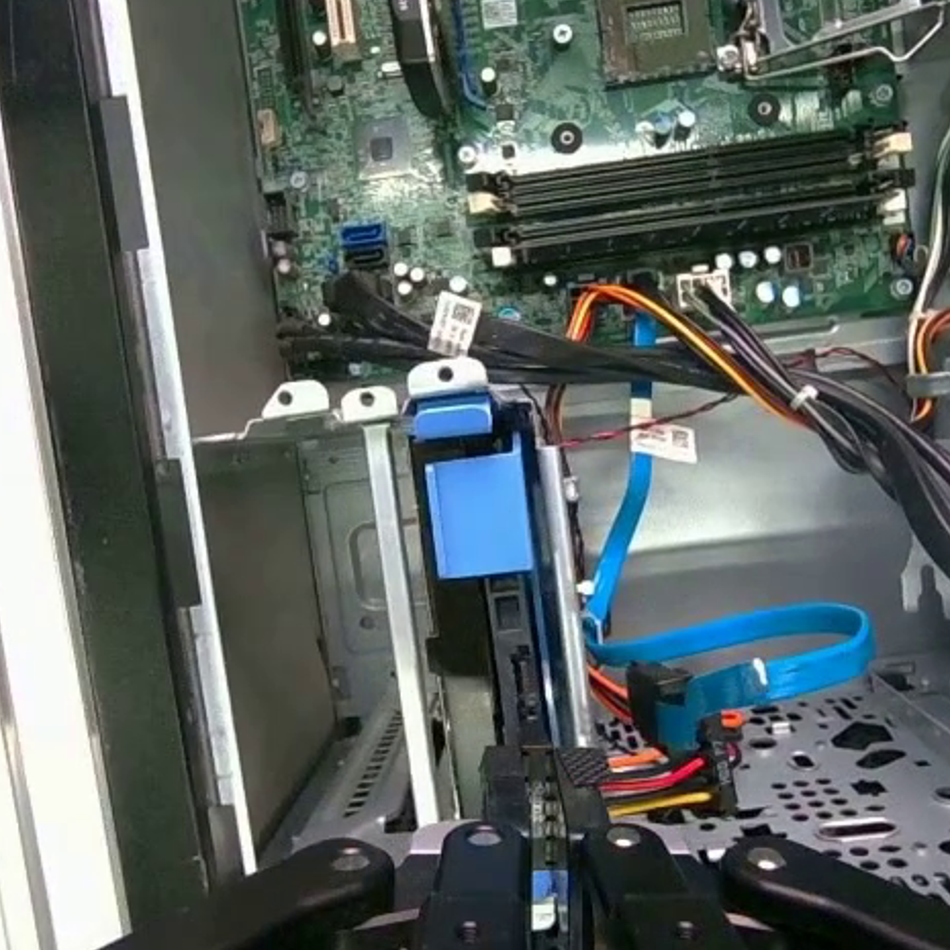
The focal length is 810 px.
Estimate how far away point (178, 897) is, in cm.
17.2
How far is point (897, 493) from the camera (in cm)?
23.3
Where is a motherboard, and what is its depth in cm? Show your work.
Location: (507, 141)
Endpoints: (258, 151), (908, 151)
Apparent size = 908 - 258 = 650 px
Real size: about 24.3 cm
Depth = focal length * real size / apparent size = 810 * 24.3 / 650 = 30.3 cm
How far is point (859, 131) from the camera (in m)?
0.296
